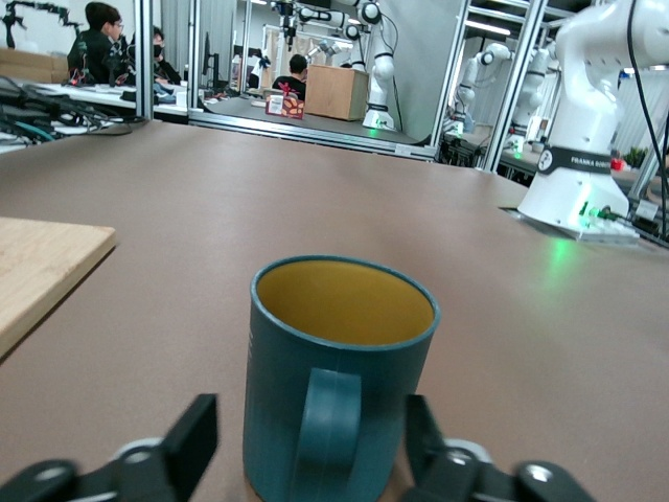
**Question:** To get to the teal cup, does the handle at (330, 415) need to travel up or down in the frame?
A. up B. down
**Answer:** A.

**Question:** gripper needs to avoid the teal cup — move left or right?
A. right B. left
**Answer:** B.

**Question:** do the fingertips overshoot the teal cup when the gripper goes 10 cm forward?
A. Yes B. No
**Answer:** A.

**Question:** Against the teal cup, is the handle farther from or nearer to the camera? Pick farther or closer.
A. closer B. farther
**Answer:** A.

